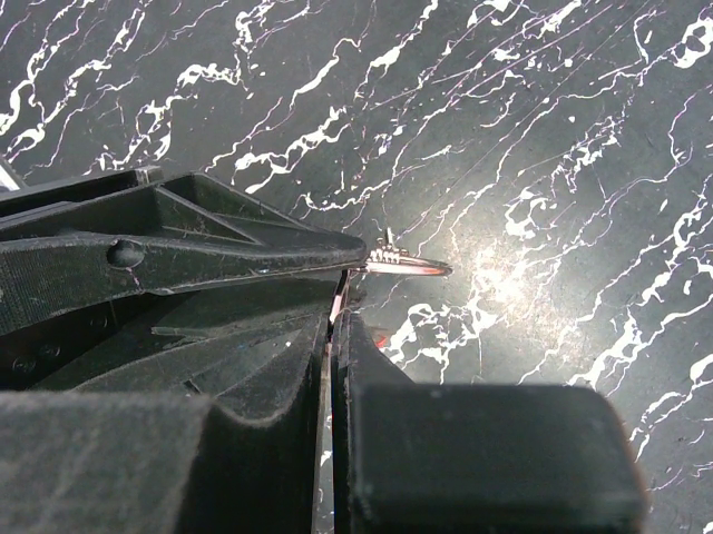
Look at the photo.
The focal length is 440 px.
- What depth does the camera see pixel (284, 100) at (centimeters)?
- Close to 41.0 cm.
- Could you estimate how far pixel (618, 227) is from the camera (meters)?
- Depth: 0.359 m.
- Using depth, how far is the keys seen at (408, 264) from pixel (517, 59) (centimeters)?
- My estimate is 28.8 cm.
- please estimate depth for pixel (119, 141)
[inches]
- The camera is 17.3 in from pixel (119, 141).
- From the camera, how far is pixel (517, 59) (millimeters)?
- Its depth is about 375 mm.
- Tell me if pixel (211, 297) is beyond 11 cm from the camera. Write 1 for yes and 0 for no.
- 1
